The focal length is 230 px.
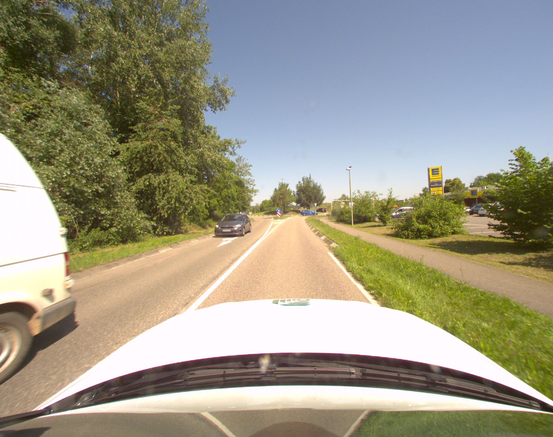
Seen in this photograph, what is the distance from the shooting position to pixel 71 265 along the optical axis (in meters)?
3.00

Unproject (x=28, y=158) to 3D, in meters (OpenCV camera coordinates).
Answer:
(-2.75, -0.67, 2.74)

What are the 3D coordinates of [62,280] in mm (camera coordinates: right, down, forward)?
(-2433, 693, 2834)

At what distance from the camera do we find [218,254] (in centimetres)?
845

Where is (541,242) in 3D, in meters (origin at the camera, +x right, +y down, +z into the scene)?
(9.32, 0.82, 7.79)

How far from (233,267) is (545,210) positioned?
10.5 m

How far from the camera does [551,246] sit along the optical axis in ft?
25.3

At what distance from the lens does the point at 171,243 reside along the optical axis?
10662 millimetres

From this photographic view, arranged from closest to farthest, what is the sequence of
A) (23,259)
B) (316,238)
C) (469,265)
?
(23,259), (469,265), (316,238)

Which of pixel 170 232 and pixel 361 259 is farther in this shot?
pixel 170 232

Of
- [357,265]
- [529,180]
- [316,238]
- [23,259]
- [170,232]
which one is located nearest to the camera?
[23,259]

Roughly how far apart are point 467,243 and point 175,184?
1539cm

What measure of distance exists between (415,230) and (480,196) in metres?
5.40

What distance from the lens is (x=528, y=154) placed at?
23.4 feet

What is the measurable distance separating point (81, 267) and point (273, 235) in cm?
1173

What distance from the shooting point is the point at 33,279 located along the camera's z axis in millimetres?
2549

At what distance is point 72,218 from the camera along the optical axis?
3106mm

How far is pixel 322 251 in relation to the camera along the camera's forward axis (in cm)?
869

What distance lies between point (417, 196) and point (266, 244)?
9912 millimetres

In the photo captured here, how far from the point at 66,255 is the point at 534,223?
39.8 ft

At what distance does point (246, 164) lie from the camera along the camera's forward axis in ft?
144

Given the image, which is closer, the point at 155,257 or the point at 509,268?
the point at 509,268
